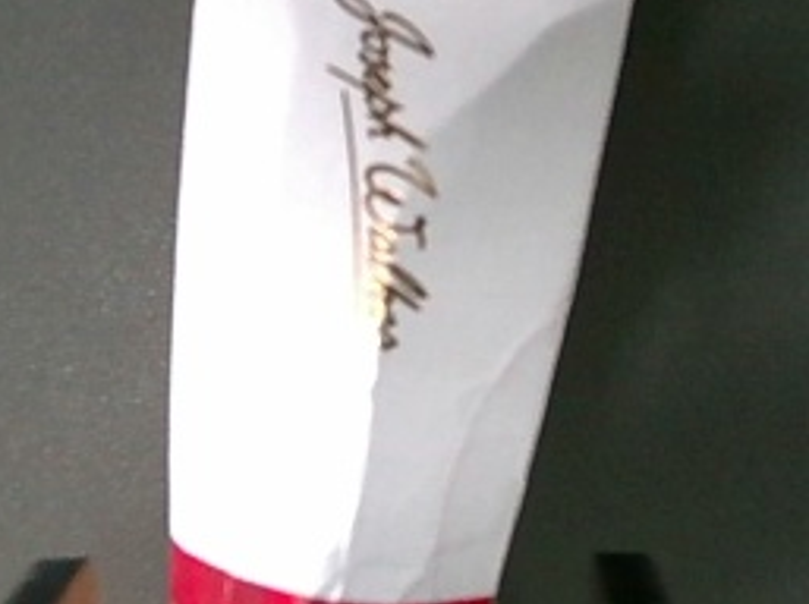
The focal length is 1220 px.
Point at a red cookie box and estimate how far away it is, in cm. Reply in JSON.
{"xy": [420, 184], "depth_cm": 11.0}
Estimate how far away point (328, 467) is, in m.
0.110
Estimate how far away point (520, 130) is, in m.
0.112
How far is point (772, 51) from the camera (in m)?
0.185
